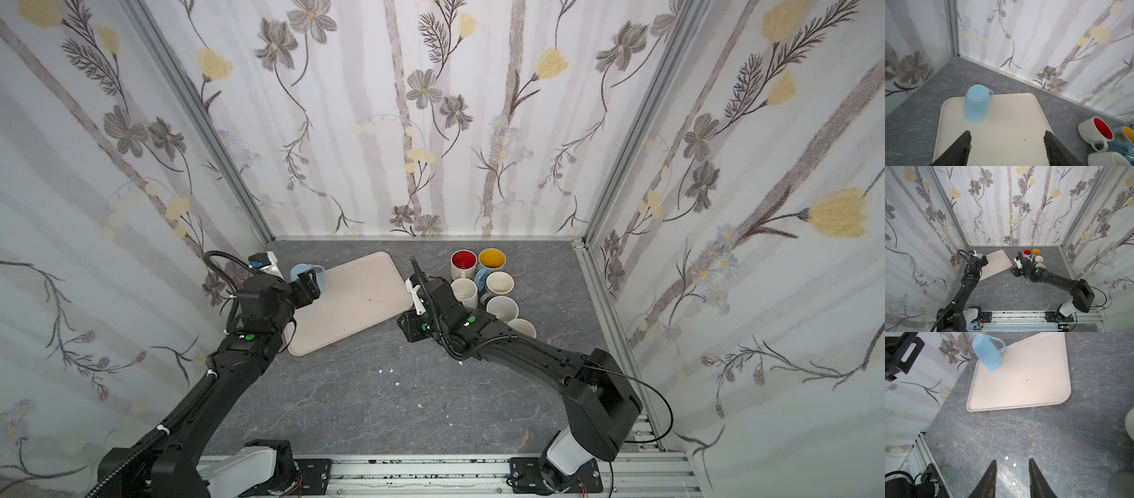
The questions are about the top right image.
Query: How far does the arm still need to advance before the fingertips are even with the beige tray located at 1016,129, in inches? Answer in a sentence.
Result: In the pointing direction, the distance still to close between the jaws and the beige tray located at 1016,129 is 6.5 in.
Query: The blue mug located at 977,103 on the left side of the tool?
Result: Yes.
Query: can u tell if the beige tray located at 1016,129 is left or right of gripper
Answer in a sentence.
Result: With the gripper as reference, the beige tray located at 1016,129 sits to the right.
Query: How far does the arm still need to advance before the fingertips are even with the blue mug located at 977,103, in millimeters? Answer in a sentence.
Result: The along-axis distance from the fingertips to the blue mug located at 977,103 works out to 133 mm.
